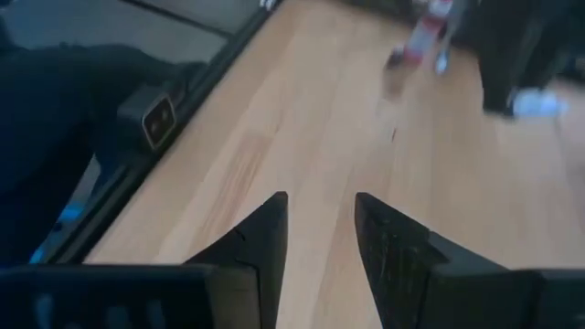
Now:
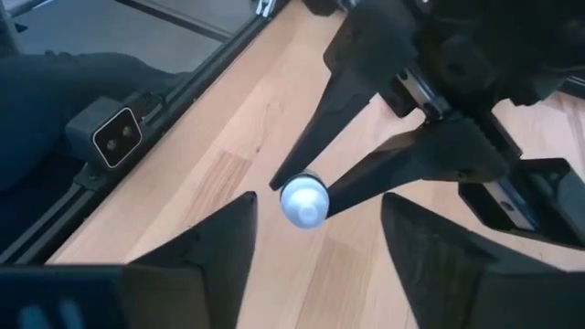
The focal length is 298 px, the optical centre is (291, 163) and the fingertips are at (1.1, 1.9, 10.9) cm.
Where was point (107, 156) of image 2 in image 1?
[150, 138]
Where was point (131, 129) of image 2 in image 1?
[167, 113]
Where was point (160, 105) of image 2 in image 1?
[184, 93]
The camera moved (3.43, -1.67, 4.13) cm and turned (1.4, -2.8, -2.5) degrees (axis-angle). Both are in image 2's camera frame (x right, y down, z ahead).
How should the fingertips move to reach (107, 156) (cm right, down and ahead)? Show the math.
Same point in image 1: (150, 138)
Lens distortion: small
Corrected for the turn = (150, 138) rotated by (-1.4, 2.8, 2.5) degrees = (169, 140)
Parallax in x = 169 - 107 = 62 px
Pixels from centre = 169 - 291 = -122 px
Depth = (focal length * move right - pixels from centre * move ahead) / parallax = (298 * 3.43 - (-122) * 4.13) / 62 = (1022.14 - (-503.86)) / 62 = 1526 / 62 = 24.6 cm
Right of the camera ~ -15.4 cm
Down from the camera ~ -0.6 cm
From the fingertips = (right, down, depth) - fingertips = (-15.4, -0.6, 24.6) - (1.1, 1.9, 10.9) = (-16.5, -2.5, 13.7) cm
Would the fingertips close on that exact spot? no
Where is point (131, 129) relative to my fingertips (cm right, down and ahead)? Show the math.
Same point in image 1: (167, 113)
Lens distortion: small
Corrected for the turn = (167, 113) rotated by (-1.4, 2.8, 2.5) degrees = (186, 116)
Parallax in x = 186 - 131 = 55 px
Pixels from centre = 186 - 291 = -105 px
Depth = (focal length * move right - pixels from centre * move ahead) / parallax = (298 * 3.43 - (-105) * 4.13) / 55 = (1022.14 - (-433.65)) / 55 = 1455.79 / 55 = 26.5 cm
Right of the camera ~ -14.4 cm
Down from the camera ~ -3.1 cm
From the fingertips = (right, down, depth) - fingertips = (-14.4, -3.1, 26.5) - (1.1, 1.9, 10.9) = (-15.5, -5.0, 15.6) cm
Would the fingertips close on that exact spot? no
